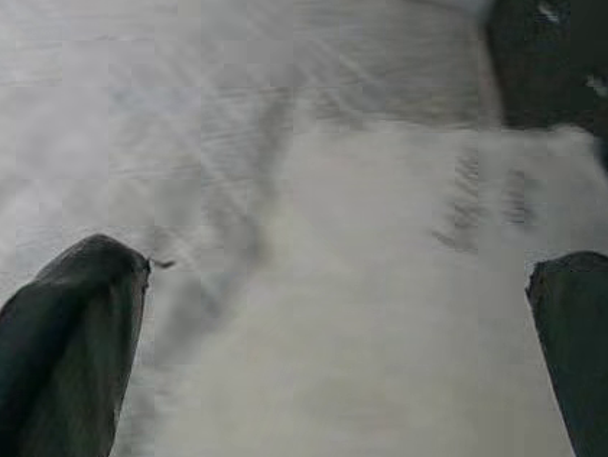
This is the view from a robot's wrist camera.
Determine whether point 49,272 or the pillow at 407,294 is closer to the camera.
point 49,272

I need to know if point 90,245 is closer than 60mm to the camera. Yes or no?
No.

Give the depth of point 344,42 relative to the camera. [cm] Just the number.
108.9

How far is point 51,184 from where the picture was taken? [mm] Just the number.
655

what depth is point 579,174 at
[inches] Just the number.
21.3

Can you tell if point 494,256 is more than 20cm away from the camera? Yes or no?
Yes.

